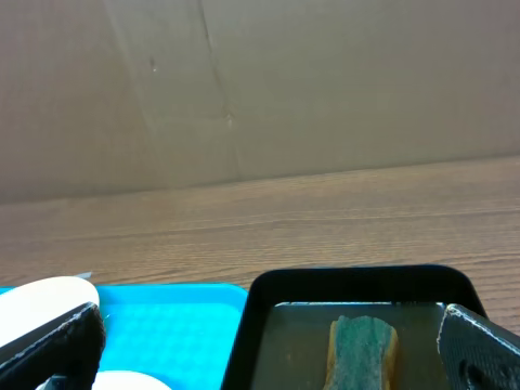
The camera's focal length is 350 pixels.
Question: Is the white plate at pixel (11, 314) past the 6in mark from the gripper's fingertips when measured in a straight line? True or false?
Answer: true

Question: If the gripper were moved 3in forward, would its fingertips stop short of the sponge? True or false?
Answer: true

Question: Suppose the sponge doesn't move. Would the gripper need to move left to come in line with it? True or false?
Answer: false

